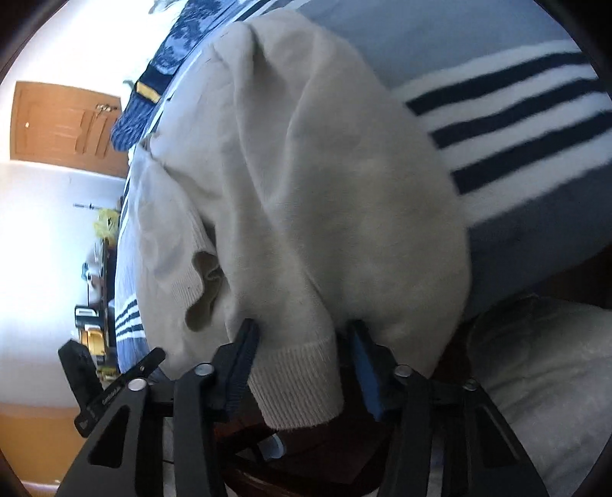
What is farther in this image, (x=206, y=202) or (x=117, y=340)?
(x=117, y=340)

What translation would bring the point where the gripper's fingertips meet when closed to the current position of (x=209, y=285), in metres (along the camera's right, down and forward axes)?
(-0.073, -0.020, 0.043)

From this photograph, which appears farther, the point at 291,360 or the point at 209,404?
the point at 291,360

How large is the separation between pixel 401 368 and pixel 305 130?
12.1 centimetres

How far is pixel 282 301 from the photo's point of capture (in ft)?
0.402

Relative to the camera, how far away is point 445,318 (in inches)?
3.74

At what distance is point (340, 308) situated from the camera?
0.116 meters

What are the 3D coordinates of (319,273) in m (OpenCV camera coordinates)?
(0.008, 0.005, 0.117)

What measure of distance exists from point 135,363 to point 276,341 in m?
0.472

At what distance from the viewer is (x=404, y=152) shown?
0.098m

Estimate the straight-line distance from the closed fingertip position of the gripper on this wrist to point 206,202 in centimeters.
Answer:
13.4

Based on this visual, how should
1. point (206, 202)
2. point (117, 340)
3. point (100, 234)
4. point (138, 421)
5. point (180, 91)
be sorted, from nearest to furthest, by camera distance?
point (138, 421), point (206, 202), point (180, 91), point (117, 340), point (100, 234)

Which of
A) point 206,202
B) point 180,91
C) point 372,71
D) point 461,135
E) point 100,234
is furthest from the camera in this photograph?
point 100,234

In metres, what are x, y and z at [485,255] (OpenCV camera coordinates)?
(0.076, -0.004, 0.075)

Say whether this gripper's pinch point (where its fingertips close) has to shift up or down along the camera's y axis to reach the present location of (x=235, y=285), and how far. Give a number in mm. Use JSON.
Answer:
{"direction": "up", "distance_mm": 24}

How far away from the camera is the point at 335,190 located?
0.366ft

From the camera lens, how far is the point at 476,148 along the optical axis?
0.076 m

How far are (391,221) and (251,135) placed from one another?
0.106 m

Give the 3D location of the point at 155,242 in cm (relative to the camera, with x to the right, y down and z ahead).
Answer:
(-16.5, -2.4, 22.7)

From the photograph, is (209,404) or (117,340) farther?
(117,340)

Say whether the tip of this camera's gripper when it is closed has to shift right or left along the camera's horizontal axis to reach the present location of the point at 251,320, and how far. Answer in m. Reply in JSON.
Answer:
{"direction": "left", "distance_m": 0.028}

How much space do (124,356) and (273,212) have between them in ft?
2.144

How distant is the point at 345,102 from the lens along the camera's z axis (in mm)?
103

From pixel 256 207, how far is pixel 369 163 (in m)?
0.073

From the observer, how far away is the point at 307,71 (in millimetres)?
123

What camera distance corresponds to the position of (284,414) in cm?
11.7

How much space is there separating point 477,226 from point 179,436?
128mm
